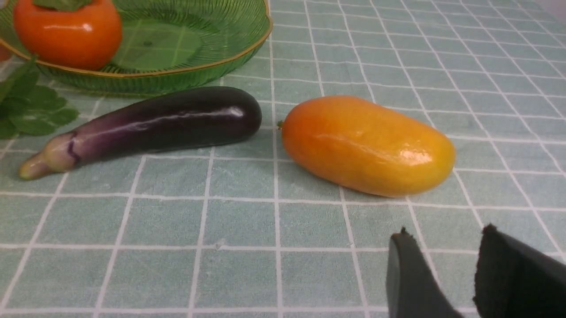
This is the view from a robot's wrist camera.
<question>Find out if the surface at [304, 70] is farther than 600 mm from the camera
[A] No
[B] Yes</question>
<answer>[A]</answer>
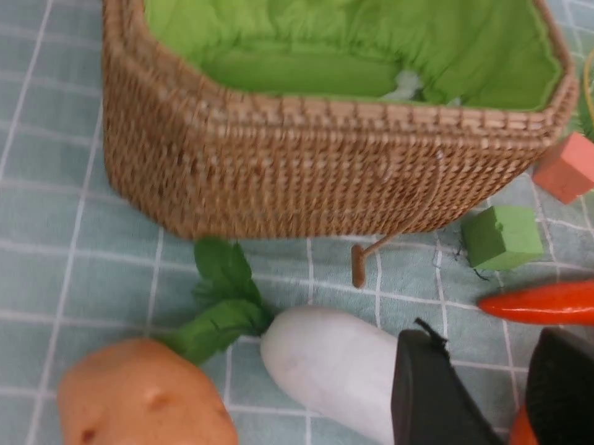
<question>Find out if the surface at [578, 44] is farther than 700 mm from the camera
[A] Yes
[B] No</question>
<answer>[B]</answer>
